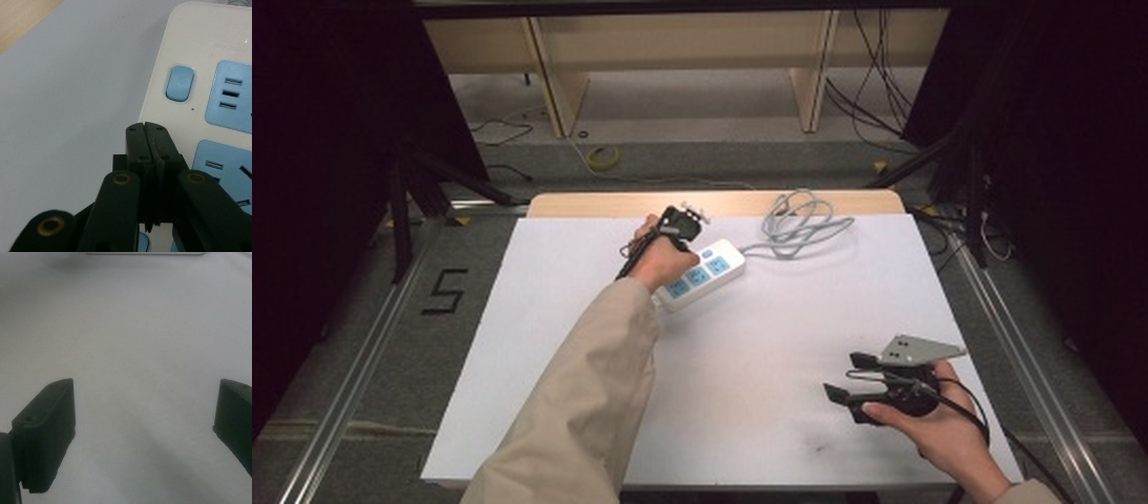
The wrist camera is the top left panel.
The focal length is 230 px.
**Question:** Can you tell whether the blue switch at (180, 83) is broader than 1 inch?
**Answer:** No

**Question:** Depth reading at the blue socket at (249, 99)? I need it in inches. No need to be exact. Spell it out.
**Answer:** Four inches

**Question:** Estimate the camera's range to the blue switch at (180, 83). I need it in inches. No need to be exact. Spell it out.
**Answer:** Five inches

